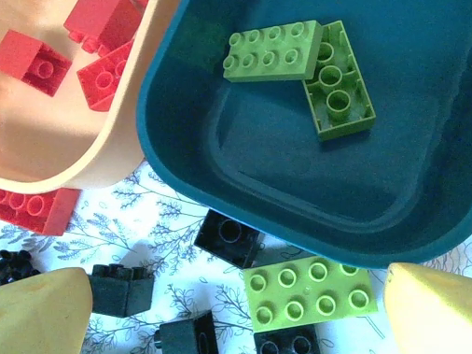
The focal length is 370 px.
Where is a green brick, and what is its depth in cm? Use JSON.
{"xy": [308, 290], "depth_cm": 18.4}
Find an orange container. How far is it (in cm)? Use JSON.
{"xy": [9, 136], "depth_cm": 27.8}
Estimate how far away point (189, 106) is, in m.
0.223
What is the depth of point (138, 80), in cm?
19.8
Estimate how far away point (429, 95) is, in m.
0.211
